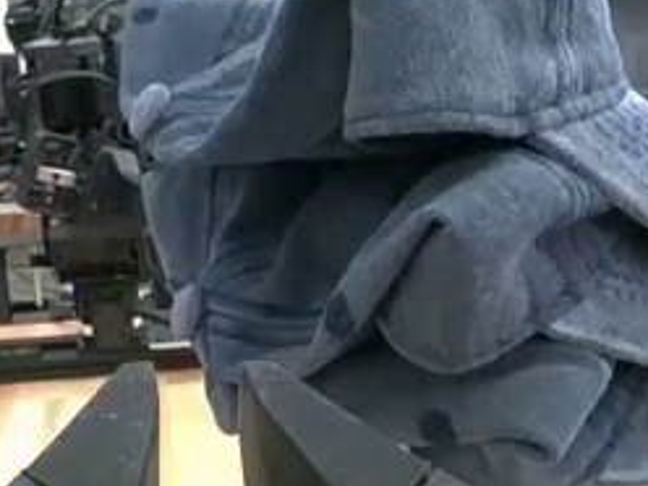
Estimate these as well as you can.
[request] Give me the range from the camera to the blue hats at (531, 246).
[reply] Approximately 19.7cm.
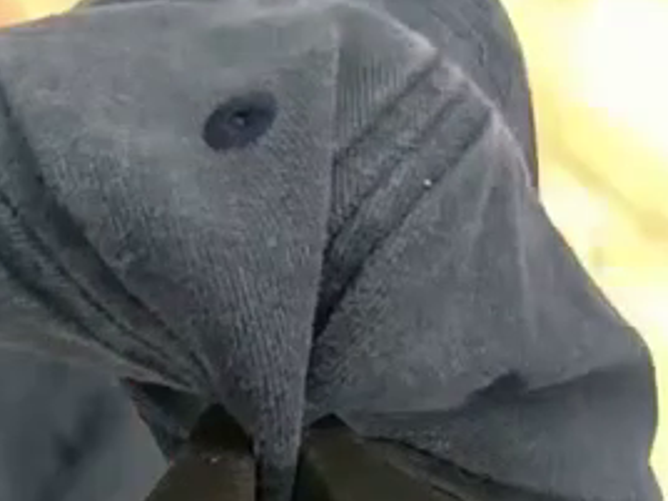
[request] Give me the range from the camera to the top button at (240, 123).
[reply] Approximately 11.5cm.
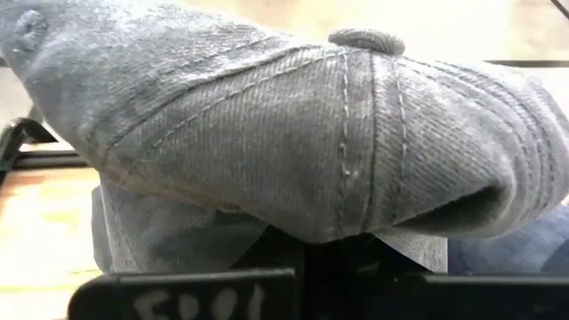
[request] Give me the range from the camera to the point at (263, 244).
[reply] Approximately 7.0cm.
